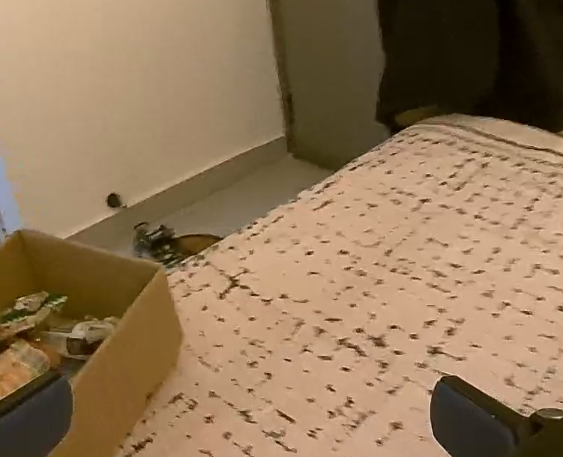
Compute the depth of the spot at pixel (403, 296) in camera coordinates.
(A) 951 millimetres
(B) 463 millimetres
(B) 463 millimetres
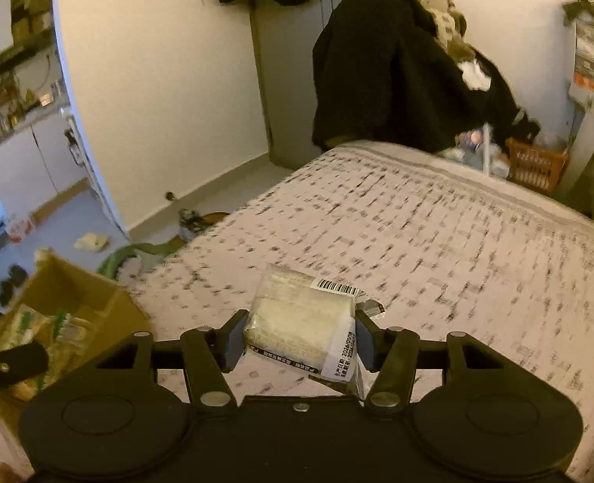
Compute the depth of the spot at pixel (241, 381) in camera coordinates.
(A) 894 millimetres
(B) 467 millimetres
(C) 244 millimetres
(D) 128 millimetres
(C) 244 millimetres
